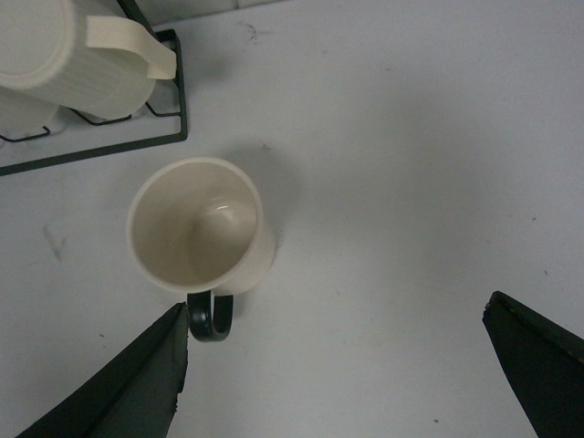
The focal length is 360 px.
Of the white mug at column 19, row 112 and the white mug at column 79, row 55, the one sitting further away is the white mug at column 19, row 112.
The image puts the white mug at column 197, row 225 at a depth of 32.3 cm.
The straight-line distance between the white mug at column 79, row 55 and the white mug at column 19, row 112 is 8.7 cm.
